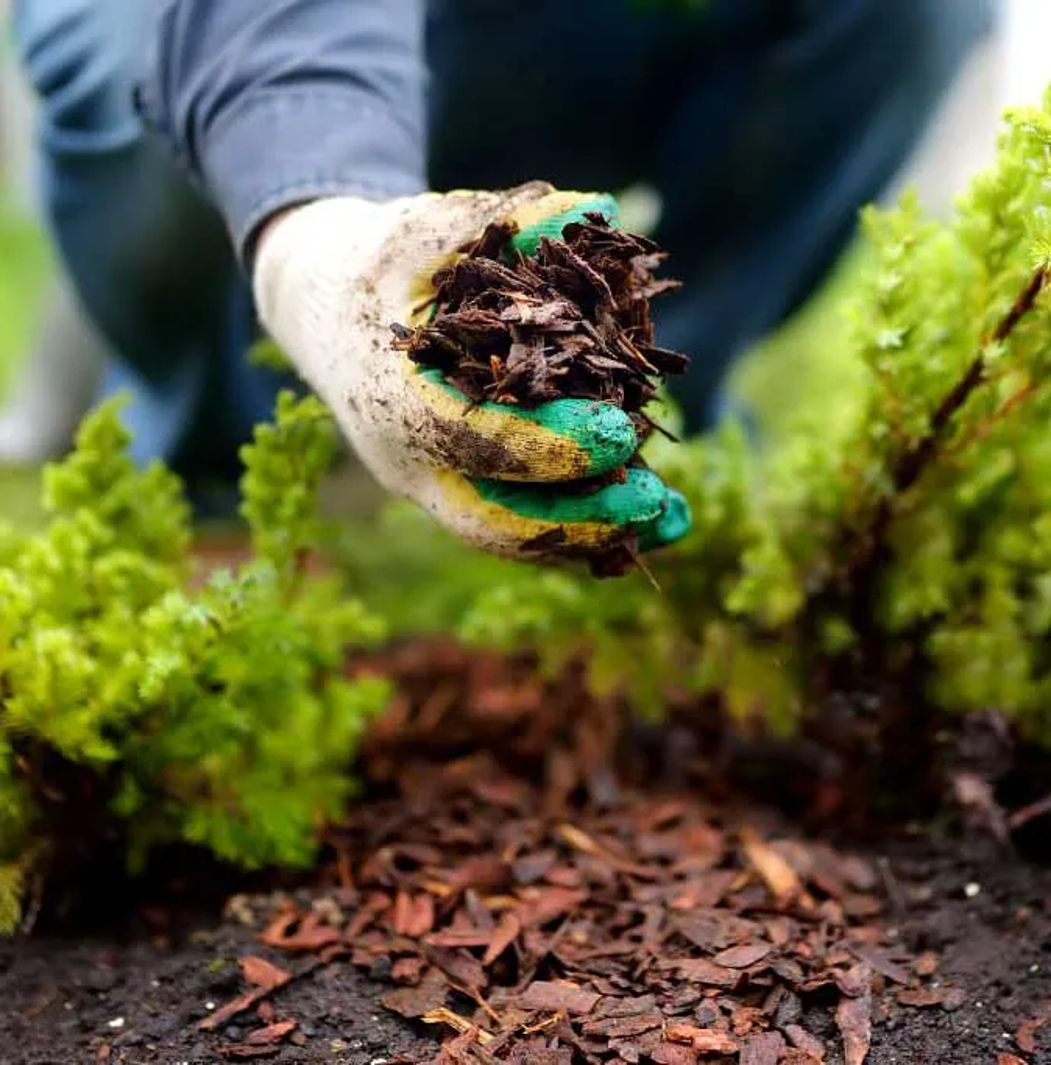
**Determine whether the gardening glove is wider than 60 mm. Yes or no?**
yes

**What is the length of the wood chip seen at (559, 997) at its widest or tallest, whichever is longer? (in millimetres)**
25

**What's the grasp width for the evergreen branch seen at (930, 448)? (in millimetres)**
8

**Depth to the evergreen branch seen at (930, 448), please. (in millimetres)**
645

